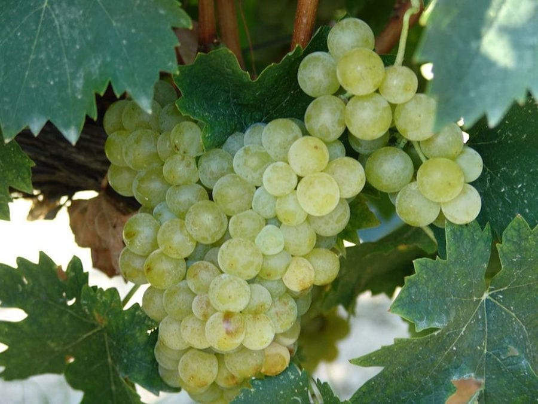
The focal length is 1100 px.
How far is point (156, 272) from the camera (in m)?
0.39
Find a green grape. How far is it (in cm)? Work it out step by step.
Pixel: (389, 169)
Endpoints: (364, 170), (413, 167)
Apparent size = √((413 - 364)² + (170 - 167)²) = 49 px
Real size ≈ 1.7 cm
Depth = focal length · real size / apparent size = 1100 · 1.7 / 49 = 38.2 cm
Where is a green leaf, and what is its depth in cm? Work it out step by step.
Pixel: (240, 93)
Endpoints: (178, 107), (326, 49)
Apparent size = √((326 - 178)² + (107 - 49)²) = 159 px
Real size ≈ 5.6 cm
Depth = focal length · real size / apparent size = 1100 · 5.6 / 159 = 38.7 cm
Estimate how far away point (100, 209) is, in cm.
47.9
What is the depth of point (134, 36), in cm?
36.1
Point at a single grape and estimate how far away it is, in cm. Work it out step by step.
Pixel: (318, 75)
Endpoints: (313, 52), (321, 95)
Apparent size = √((321 - 313)² + (95 - 52)²) = 44 px
Real size ≈ 1.5 cm
Depth = focal length · real size / apparent size = 1100 · 1.5 / 44 = 37.5 cm
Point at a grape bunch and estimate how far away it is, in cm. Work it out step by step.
Pixel: (390, 127)
Endpoints: (324, 52), (469, 221)
Apparent size = √((469 - 324)² + (221 - 52)²) = 223 px
Real size ≈ 7.5 cm
Depth = focal length · real size / apparent size = 1100 · 7.5 / 223 = 37.0 cm
